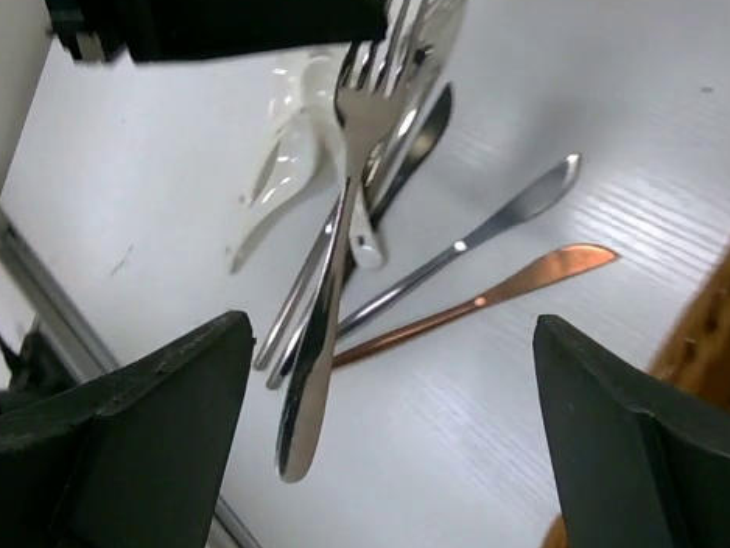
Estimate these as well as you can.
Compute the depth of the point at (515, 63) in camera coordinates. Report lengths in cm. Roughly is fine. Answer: 32 cm
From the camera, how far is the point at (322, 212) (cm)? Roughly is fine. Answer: 40 cm
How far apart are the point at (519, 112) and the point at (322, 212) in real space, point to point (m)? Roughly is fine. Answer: 0.14 m
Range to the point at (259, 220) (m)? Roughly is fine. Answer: 0.43 m
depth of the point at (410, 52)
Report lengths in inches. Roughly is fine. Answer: 9 in
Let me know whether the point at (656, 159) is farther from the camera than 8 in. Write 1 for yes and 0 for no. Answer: 1
